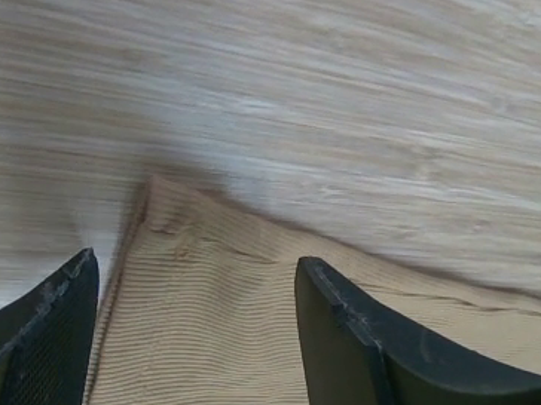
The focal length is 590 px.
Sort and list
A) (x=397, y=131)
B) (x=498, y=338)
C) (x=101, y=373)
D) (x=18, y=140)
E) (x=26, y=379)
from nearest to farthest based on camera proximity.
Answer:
1. (x=26, y=379)
2. (x=18, y=140)
3. (x=101, y=373)
4. (x=397, y=131)
5. (x=498, y=338)

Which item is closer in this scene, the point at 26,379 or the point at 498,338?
the point at 26,379

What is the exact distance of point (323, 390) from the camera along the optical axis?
116 millimetres

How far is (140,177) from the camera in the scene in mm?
152

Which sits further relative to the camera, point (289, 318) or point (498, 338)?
point (498, 338)

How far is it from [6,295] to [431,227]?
141 millimetres

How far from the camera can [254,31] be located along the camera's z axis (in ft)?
0.502

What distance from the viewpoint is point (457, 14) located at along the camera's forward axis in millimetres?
183

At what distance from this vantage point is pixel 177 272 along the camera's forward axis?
0.168 metres

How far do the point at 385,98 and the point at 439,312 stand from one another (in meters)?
0.093

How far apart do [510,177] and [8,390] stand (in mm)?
194

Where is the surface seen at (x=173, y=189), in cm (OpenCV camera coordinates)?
(-2.7, -0.4, 15.8)

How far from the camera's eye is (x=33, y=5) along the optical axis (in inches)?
4.92

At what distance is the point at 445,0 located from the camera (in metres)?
0.179

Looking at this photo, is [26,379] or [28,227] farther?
[28,227]

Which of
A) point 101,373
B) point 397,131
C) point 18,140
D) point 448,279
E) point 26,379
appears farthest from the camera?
point 448,279

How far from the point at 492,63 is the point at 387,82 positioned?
42mm

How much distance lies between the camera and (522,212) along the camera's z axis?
231 mm

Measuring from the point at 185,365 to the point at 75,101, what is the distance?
90 millimetres

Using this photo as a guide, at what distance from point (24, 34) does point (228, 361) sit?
0.117 m

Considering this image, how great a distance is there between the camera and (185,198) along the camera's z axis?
16.0cm

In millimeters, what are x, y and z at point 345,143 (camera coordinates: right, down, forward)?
(22, -18, 180)

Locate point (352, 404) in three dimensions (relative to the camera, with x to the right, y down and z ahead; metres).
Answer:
(0.013, 0.032, 0.094)
